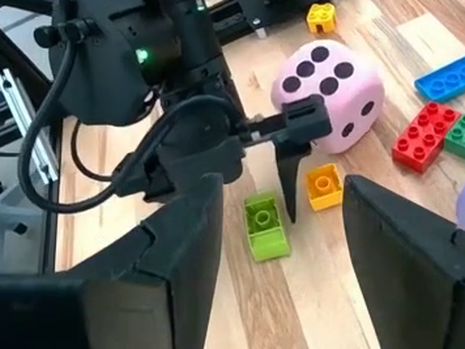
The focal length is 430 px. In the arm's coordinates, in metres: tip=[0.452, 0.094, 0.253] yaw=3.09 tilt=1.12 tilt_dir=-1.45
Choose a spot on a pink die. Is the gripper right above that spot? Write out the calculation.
Pink die: pixel (329, 89)
Going straight down, the gripper lands: below the picture
Gap right in the picture: about 0.003 m
Gap up in the picture: about 0.206 m
Picture right, in the arm's axes = (cos(yaw), sin(yaw)) = (cos(3.09), sin(3.09)) = (-0.999, 0.052)
Picture up, in the arm's axes = (-sin(yaw), cos(yaw)) = (-0.052, -0.999)
Move = gap right * picture right + gap up * picture up = 0.003 * (-0.999, 0.052) + 0.206 * (-0.052, -0.999) = (-0.014, -0.206) m
New position = tip + move = (0.452, 0.094) + (-0.014, -0.206) = (0.438, -0.112) m
Length of the move = sqrt((-0.014)^2 + (-0.206)^2) = 0.206 m
Lined up (within 0.02 m)? 0.206 >= 0.02, so no
